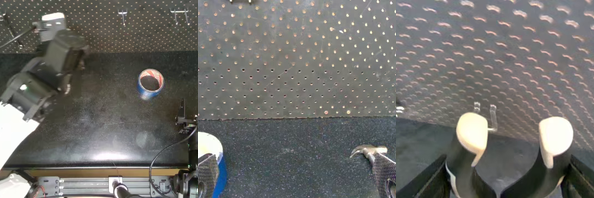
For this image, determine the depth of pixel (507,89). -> 265 mm
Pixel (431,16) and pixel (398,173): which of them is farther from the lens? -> pixel (398,173)
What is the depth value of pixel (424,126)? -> 393 mm
